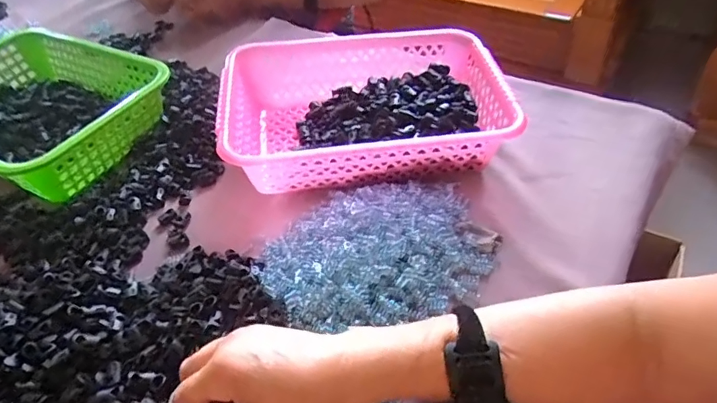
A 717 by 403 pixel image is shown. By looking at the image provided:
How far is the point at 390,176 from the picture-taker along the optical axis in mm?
520

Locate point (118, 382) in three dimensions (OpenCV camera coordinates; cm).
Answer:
(-18.6, 14.0, 37.9)

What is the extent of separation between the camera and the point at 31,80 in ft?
2.335

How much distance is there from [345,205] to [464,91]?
21.9cm

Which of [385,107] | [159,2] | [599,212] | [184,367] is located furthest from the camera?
[159,2]

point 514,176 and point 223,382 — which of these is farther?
point 514,176

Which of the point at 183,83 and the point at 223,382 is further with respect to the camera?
the point at 183,83

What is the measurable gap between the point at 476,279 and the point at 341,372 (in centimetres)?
17.5

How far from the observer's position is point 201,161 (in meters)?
0.574

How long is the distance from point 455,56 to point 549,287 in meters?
0.323

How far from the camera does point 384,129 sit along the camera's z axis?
21.35 inches

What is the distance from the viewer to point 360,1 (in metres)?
0.989

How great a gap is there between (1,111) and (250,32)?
42.7 cm

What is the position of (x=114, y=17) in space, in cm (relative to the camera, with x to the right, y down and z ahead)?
(-46.0, -34.7, 92.5)

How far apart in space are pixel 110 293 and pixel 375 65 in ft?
1.326

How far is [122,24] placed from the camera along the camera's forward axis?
0.917 meters

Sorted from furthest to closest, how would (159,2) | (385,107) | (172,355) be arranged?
1. (159,2)
2. (385,107)
3. (172,355)

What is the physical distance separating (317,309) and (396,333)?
3.44 inches

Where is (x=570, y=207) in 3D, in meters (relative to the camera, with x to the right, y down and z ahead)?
(0.222, 0.006, 0.513)

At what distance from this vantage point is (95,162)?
0.561 metres

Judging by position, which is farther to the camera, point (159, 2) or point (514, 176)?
point (159, 2)

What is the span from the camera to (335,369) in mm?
321

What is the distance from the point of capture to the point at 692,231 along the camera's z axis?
128.7cm
